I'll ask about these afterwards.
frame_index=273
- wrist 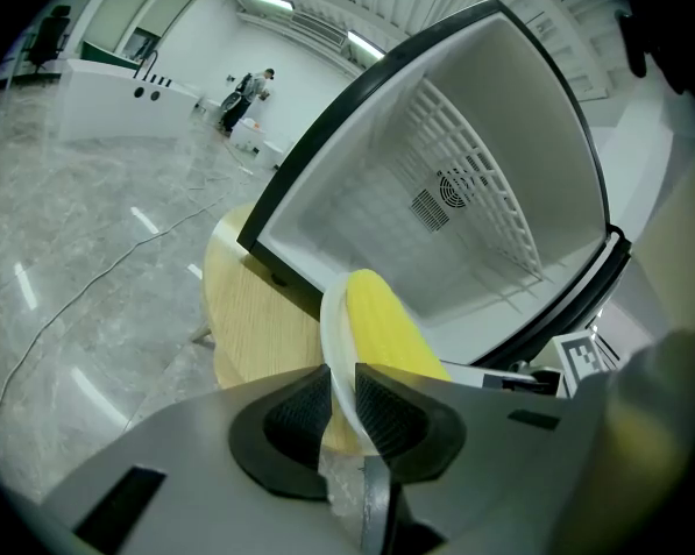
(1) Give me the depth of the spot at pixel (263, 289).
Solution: 20.6 cm
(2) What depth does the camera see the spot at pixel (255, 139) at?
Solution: 240.3 cm
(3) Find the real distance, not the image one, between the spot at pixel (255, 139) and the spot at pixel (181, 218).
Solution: 257.3 cm
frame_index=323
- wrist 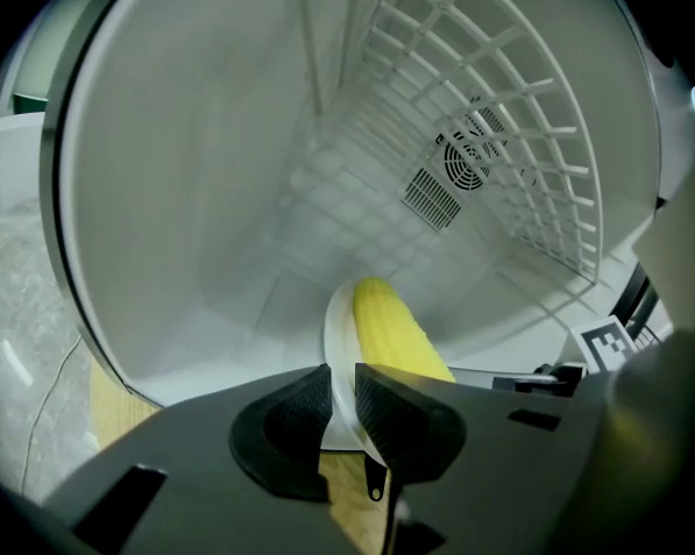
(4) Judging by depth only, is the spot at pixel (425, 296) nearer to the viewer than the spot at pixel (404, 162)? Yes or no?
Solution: No
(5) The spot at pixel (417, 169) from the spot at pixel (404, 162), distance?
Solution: 2.0 cm
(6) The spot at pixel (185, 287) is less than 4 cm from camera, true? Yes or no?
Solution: No
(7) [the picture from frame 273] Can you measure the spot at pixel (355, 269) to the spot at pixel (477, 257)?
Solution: 31.2 cm
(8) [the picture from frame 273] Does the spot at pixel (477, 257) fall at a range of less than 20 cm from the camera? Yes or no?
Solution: No
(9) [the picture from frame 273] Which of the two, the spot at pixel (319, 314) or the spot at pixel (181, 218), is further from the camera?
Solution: The spot at pixel (181, 218)
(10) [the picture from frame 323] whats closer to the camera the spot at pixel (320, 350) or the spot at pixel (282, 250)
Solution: The spot at pixel (320, 350)
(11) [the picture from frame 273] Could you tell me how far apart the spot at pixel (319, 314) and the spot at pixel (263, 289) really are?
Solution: 8.6 cm
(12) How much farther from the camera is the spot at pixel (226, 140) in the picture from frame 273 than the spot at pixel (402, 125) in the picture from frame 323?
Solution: 211.0 cm
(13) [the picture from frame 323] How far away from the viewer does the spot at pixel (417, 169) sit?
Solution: 19.9 cm
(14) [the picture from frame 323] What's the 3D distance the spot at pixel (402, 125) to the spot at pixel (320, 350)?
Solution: 26.6 cm
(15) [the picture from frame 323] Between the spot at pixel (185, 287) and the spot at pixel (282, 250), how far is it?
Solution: 15.3 cm
